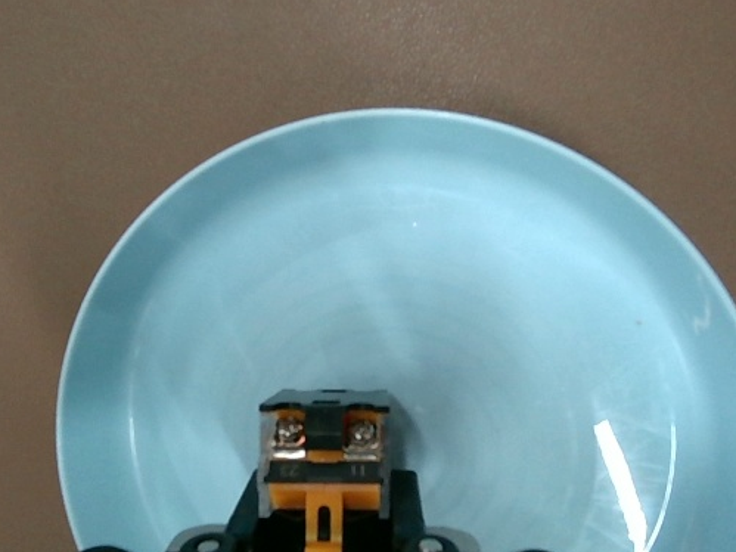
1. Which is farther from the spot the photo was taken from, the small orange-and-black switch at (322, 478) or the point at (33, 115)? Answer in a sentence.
Seen from the camera, of the small orange-and-black switch at (322, 478) and the point at (33, 115) the further one is the point at (33, 115).
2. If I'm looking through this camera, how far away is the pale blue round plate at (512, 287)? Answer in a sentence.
Measured from the camera, the pale blue round plate at (512, 287) is 15 centimeters away.
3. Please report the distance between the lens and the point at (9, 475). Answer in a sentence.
Seen from the camera, the point at (9, 475) lies at a depth of 19 centimeters.
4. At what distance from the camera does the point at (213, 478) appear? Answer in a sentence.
The depth of the point at (213, 478) is 17 centimeters.
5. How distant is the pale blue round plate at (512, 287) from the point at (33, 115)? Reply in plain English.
Straight-line distance, the point at (33, 115) to the pale blue round plate at (512, 287): 15 centimeters.
